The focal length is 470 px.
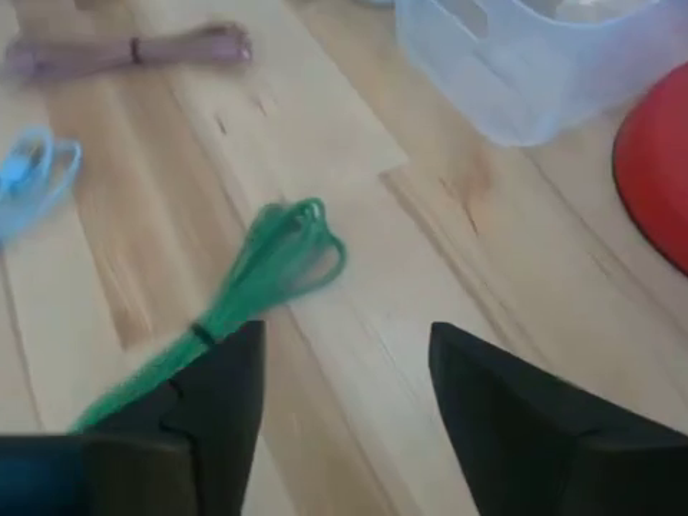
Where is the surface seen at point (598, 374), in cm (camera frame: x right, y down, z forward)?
(10.3, 4.8, 19.9)

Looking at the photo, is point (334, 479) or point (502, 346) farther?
point (502, 346)

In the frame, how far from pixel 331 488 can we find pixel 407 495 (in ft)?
0.095

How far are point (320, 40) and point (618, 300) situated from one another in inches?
8.73

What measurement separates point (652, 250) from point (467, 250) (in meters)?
0.082

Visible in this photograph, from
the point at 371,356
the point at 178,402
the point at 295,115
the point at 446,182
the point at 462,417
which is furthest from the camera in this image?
the point at 295,115

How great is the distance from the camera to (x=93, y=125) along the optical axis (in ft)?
0.890

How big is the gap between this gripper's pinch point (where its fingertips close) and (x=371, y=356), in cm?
9.9

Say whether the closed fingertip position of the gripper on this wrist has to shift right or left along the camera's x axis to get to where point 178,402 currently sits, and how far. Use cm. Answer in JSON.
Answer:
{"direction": "left", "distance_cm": 2.6}

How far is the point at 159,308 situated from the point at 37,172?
0.121m

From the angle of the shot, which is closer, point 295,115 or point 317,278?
point 317,278

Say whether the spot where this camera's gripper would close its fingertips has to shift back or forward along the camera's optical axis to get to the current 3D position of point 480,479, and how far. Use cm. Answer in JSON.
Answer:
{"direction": "back", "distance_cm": 2.4}

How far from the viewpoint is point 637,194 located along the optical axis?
0.737 feet

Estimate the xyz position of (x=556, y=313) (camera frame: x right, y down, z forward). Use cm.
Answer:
(9.2, 2.4, 21.2)

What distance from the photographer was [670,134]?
22.0 cm

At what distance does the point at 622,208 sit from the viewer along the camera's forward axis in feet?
0.770

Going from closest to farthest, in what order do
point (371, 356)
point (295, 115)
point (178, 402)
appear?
point (178, 402) → point (371, 356) → point (295, 115)

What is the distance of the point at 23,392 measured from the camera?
20.0 centimetres

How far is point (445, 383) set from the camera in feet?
0.324

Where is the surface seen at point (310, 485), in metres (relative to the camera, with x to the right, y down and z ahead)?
(-0.013, 0.089, 0.182)

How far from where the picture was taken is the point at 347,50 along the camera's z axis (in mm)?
292

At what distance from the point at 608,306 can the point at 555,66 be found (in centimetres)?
10.3

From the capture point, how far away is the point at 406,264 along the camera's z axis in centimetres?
22.5

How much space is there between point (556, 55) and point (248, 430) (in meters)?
0.177

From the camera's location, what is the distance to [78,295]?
0.725 feet

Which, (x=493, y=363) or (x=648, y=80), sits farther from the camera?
(x=648, y=80)

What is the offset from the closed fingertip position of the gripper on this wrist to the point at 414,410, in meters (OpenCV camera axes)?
(0.027, 0.043, 0.085)
